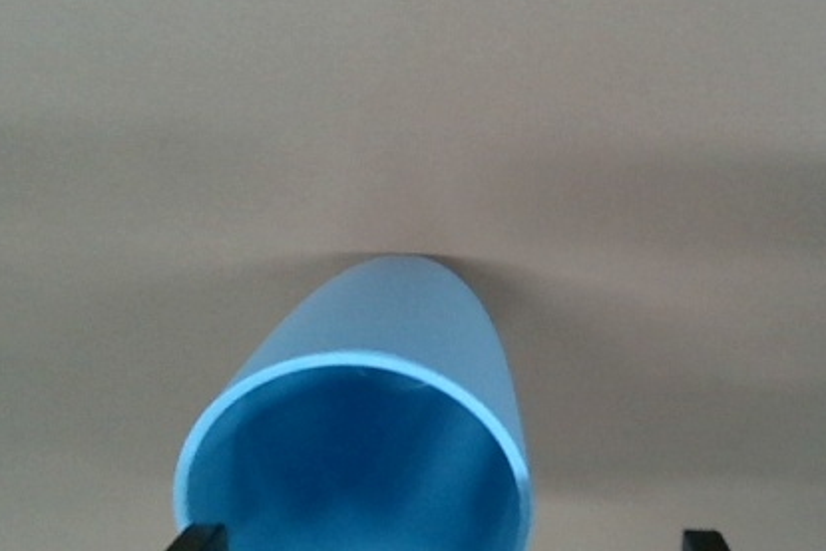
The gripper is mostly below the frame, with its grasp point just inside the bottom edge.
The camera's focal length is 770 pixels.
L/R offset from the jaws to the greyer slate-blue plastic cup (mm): 36 left
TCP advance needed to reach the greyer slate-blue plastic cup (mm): 72
